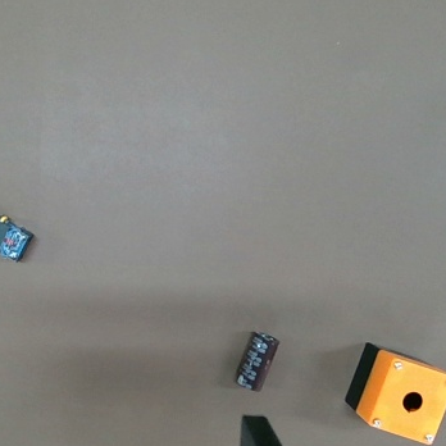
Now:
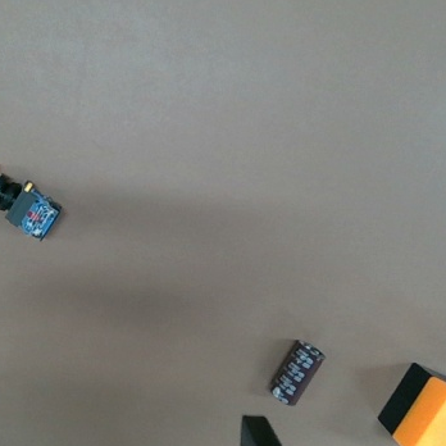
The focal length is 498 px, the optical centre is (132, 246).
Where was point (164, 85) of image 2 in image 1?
[105, 126]
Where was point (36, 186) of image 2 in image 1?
[10, 218]
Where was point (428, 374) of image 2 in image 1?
[379, 350]
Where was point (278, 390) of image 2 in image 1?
[242, 377]
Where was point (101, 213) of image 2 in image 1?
[67, 236]
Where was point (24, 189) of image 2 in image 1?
[0, 220]
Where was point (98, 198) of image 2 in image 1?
[62, 223]
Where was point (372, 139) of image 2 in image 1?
[285, 147]
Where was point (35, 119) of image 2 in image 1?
[5, 165]
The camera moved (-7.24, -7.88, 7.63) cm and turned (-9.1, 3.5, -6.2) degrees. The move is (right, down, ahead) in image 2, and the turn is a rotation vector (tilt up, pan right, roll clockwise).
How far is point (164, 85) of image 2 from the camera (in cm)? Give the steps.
Same point in image 1: (105, 126)
Lens distortion: small
Corrected for the turn = (105, 126) rotated by (9.1, -3.5, 6.2) degrees = (90, 33)
Parallax in x = 90 - 164 = -74 px
Pixels from centre = 90 - 132 = -42 px
Depth = (focal length * move right - pixels from centre * move ahead) / parallax = (498 * (-7.24) - (-42) * 7.63) / (-74) = (-3605.52 - (-320.46)) / (-74) = -3285.06 / (-74) = 44.4 cm
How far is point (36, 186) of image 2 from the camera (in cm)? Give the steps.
Same point in image 1: (10, 218)
Lens distortion: small
Corrected for the turn = (10, 218) rotated by (9.1, -3.5, 6.2) degrees = (-18, 121)
Parallax in y = 121 - 186 = -65 px
Pixels from centre = 121 - 246 = -125 px
Depth = (focal length * move down - pixels from centre * move ahead) / parallax = (498 * (-7.88) - (-125) * 7.63) / (-65) = (-3924.24 - (-953.75)) / (-65) = -2970.49 / (-65) = 45.7 cm
